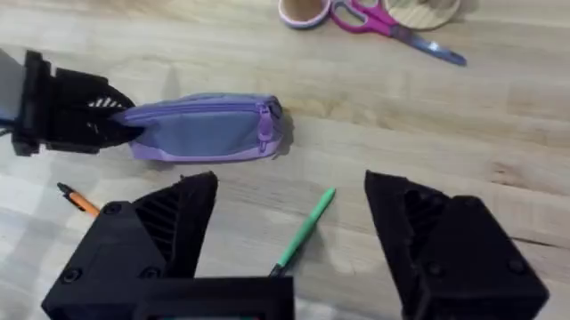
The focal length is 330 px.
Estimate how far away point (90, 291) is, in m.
0.102
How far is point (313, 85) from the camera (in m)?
0.457
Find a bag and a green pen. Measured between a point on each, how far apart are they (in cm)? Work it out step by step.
Bag: at (205, 127), depth: about 37.5 cm
Green pen: at (304, 232), depth: about 38.7 cm
Gap across the image: about 16.8 cm
Depth gap = 38.7 - 37.5 = 1.2 cm
Straight-line distance = sqrt(gap across the image^2 + depth gap^2) = sqrt(16.8^2 + 1.2^2) = 16.8 cm
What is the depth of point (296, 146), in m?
0.432
